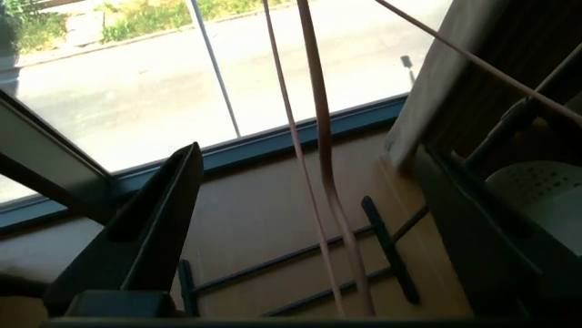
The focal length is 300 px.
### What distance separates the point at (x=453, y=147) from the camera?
The image puts the point at (x=453, y=147) at a depth of 119 cm.

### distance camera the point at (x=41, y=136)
The distance between the camera and the point at (x=41, y=136) comes out to 90 cm.

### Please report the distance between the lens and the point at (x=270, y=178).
In camera coordinates, the point at (x=270, y=178) has a depth of 129 cm.

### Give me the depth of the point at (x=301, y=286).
The camera depth at the point at (x=301, y=286) is 110 cm.

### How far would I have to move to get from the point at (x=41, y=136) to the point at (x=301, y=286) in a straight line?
The point at (x=41, y=136) and the point at (x=301, y=286) sit about 99 cm from each other.

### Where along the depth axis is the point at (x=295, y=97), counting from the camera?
The point at (x=295, y=97) lies at roughly 118 cm from the camera.

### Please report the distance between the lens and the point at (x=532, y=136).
The camera depth at the point at (x=532, y=136) is 142 cm.

